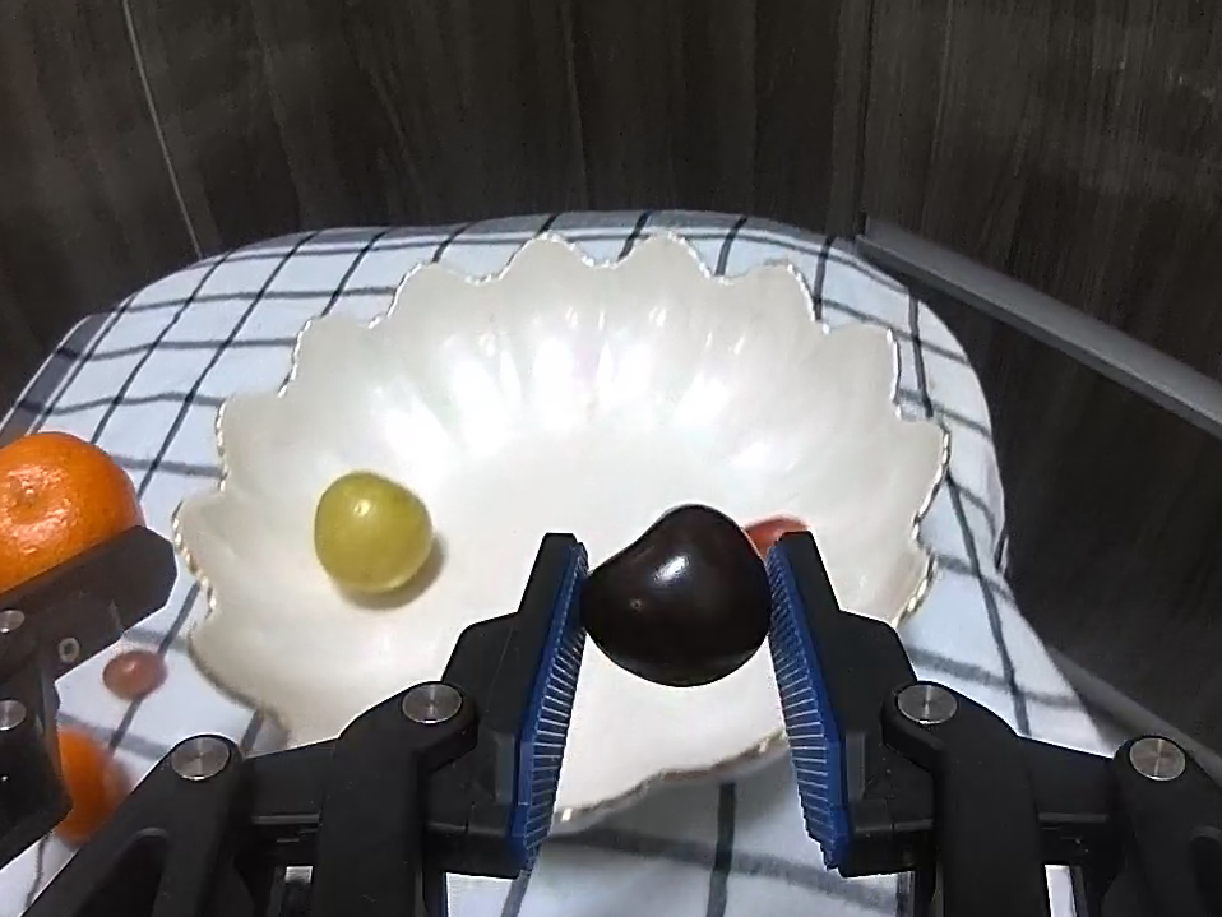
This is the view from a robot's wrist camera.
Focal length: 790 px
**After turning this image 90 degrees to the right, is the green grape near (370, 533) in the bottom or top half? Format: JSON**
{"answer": "top"}

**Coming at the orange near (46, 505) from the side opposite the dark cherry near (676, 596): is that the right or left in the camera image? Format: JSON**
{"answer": "left"}

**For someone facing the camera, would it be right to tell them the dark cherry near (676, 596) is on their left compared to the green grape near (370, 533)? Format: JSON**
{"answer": "yes"}

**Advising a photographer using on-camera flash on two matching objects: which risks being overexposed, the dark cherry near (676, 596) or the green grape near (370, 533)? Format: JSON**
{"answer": "the dark cherry"}

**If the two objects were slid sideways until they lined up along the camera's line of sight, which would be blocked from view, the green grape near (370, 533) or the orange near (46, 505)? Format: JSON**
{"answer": "the green grape"}

